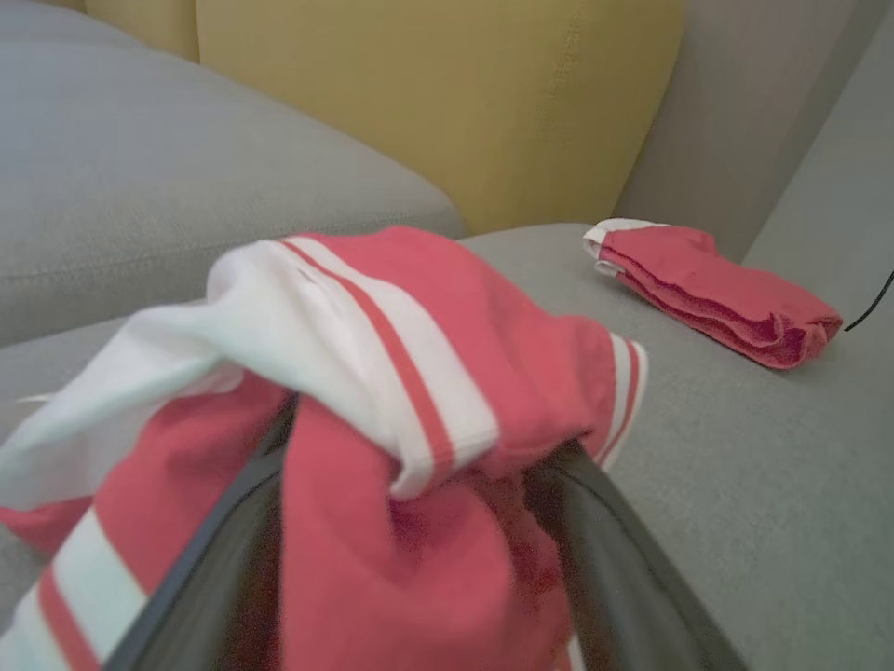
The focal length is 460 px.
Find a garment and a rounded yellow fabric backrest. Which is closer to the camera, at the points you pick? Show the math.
Garment: at (733, 301), depth ≈ 29.7 cm
Rounded yellow fabric backrest: at (501, 91), depth ≈ 56.8 cm
Compare the depths: 29.7 < 56.8
Closer: garment
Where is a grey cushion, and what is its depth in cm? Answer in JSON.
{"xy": [107, 164], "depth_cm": 41.7}
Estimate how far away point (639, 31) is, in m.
0.55
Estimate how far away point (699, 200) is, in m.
0.70
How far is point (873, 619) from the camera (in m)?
0.16
